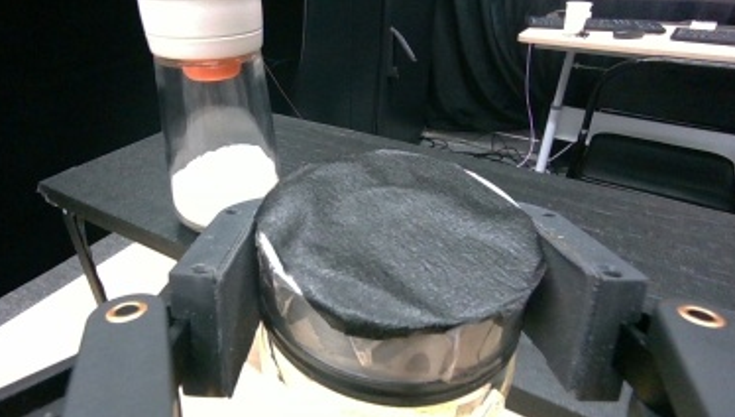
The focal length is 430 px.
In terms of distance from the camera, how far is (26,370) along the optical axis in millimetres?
407

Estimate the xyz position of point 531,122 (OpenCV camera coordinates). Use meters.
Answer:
(0.803, -0.421, 2.127)

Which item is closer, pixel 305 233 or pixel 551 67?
pixel 305 233

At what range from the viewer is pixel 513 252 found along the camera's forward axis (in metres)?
0.066

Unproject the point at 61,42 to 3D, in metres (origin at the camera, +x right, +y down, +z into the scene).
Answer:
(-0.781, -0.425, 1.038)

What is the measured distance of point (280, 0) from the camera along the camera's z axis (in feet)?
5.347

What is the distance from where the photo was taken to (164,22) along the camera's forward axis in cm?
17.9

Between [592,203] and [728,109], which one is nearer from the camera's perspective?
[592,203]

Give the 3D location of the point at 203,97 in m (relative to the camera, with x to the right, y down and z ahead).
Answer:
(-0.078, -0.053, 0.199)

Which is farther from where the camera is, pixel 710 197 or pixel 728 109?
pixel 710 197

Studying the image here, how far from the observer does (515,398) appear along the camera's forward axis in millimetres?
173

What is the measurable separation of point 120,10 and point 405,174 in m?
1.407

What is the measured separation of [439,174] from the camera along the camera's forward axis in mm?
83

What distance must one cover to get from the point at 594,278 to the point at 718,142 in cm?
192.6

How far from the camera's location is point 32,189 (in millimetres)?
1072

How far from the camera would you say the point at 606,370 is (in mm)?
72

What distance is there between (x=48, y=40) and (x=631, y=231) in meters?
1.284

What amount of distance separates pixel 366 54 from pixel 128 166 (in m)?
1.443

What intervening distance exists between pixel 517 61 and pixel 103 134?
1787 mm

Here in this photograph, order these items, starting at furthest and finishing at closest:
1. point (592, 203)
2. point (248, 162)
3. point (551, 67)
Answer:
1. point (551, 67)
2. point (592, 203)
3. point (248, 162)

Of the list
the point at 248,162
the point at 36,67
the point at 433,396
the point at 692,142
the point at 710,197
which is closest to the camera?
the point at 433,396

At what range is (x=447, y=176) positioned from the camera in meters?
0.083

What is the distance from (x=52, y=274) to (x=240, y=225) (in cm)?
146.4
